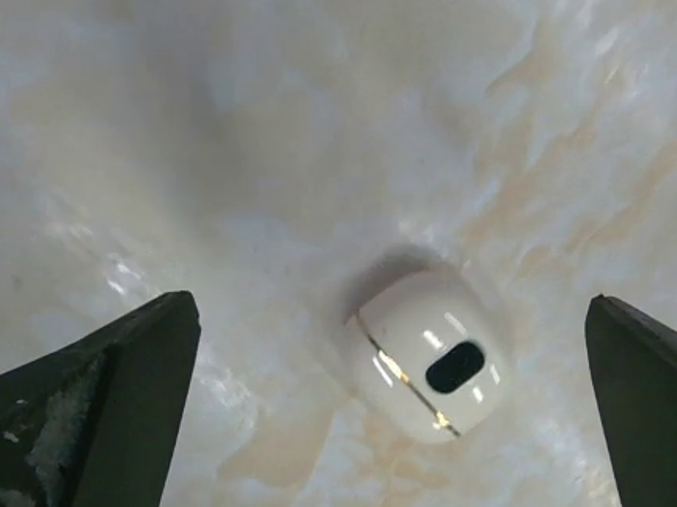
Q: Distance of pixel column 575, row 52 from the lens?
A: 19.3 cm
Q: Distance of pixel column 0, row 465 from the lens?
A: 8.2 cm
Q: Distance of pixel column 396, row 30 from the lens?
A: 18.5 cm
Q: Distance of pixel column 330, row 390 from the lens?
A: 22.5 cm
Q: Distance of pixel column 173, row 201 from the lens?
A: 19.7 cm
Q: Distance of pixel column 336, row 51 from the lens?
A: 18.6 cm
